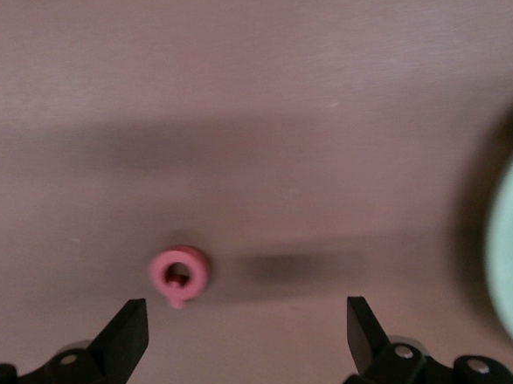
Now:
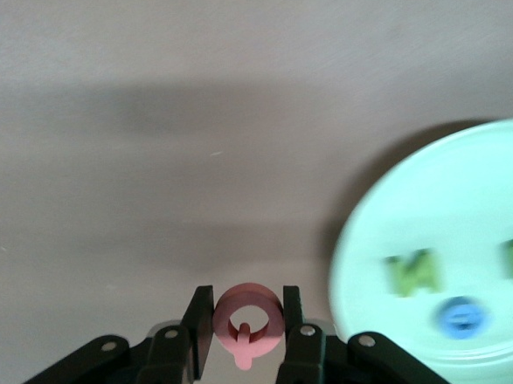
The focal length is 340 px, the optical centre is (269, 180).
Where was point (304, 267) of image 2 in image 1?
[435, 239]
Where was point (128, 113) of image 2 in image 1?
[228, 63]
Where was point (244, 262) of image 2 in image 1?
[363, 237]
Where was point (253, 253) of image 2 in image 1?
[375, 226]
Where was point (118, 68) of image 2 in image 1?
[218, 10]
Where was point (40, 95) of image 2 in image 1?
[126, 49]
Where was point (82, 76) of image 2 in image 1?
[176, 22]
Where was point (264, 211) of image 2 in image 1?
[389, 172]
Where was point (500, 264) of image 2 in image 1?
out of view
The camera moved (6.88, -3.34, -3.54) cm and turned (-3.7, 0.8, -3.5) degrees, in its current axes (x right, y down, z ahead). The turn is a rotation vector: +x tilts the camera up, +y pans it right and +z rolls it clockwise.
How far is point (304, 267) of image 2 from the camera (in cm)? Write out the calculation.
Same point in image 1: (435, 239)
Lens distortion: small
Without the rotation = (435, 239) rotated by (3.7, -0.8, 3.5) degrees = (424, 226)
Parallax in x = 424 - 304 = 120 px
Pixels from centre = 424 - 269 = 155 px
Depth = (focal length × move right - pixels from centre × move ahead) / parallax = (340 × 6.88 - 155 × (-3.54)) / 120 = (2339.2 - (-548.7)) / 120 = 2887.9 / 120 = 24.1 cm
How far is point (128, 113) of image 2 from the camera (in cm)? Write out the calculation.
Same point in image 1: (228, 63)
Lens distortion: small
Without the rotation = (228, 63) rotated by (3.7, -0.8, 3.5) degrees = (230, 35)
Parallax in x = 230 - 128 = 102 px
Pixels from centre = 230 - 269 = -39 px
Depth = (focal length × move right - pixels from centre × move ahead) / parallax = (340 × 6.88 - (-39) × (-3.54)) / 102 = (2339.2 - 138.06) / 102 = 2201.14 / 102 = 21.6 cm
